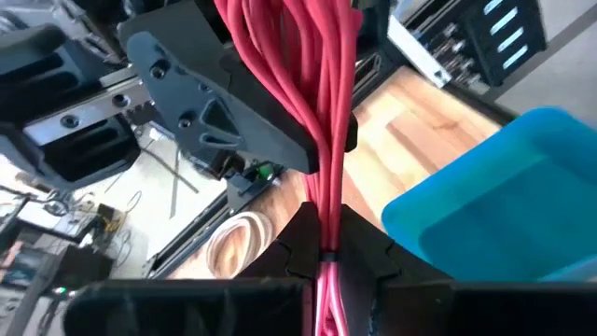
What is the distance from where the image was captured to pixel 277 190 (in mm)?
576

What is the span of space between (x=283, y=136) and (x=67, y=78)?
9.4 centimetres

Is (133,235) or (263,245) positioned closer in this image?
(263,245)

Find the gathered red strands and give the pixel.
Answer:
[328,232]

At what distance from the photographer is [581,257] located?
9.76 inches

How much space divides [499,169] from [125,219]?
4.126m

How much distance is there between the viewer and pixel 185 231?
2.314 ft

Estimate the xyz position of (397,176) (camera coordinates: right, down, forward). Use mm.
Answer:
(132, 8, 411)

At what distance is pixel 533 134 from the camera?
0.284m

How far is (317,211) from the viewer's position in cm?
9.7

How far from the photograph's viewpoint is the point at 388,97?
0.506 meters

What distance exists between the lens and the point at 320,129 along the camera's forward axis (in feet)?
0.295

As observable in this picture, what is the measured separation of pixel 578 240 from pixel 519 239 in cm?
4.2

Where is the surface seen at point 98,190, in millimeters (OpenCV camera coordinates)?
(-3091, 309, 4585)

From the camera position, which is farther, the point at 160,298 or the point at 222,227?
the point at 222,227

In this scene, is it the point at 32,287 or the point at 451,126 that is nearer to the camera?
the point at 451,126

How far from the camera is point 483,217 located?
12.31 inches

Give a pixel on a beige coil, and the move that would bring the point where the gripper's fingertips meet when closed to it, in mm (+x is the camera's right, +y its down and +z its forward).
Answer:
[237,237], offset (-131, 109, 472)

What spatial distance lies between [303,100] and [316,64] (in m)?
0.012
